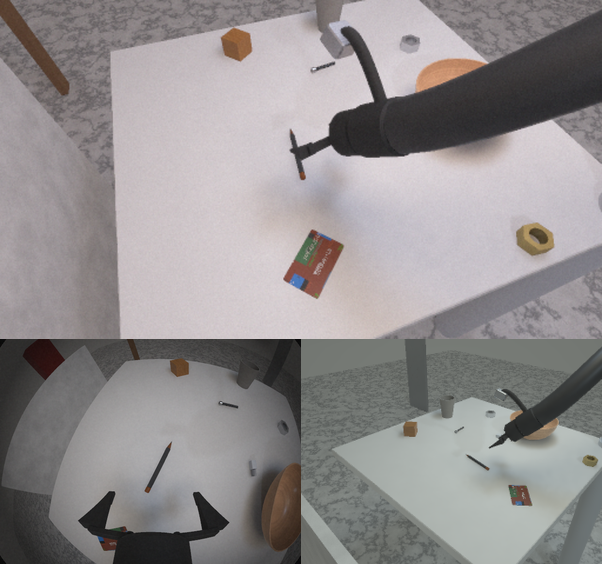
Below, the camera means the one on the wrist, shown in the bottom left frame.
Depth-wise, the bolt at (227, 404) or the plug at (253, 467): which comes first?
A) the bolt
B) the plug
B) the plug
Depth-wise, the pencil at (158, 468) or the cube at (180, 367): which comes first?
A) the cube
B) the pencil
B) the pencil
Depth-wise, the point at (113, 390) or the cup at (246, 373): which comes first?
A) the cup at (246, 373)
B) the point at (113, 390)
A) the cup at (246, 373)
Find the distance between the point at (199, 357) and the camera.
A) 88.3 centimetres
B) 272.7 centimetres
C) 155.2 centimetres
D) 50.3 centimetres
C) 155.2 centimetres
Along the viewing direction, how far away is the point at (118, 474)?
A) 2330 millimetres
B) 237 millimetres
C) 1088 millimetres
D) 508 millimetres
B) 237 millimetres
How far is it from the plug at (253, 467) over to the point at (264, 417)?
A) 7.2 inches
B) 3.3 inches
A) 7.2 inches
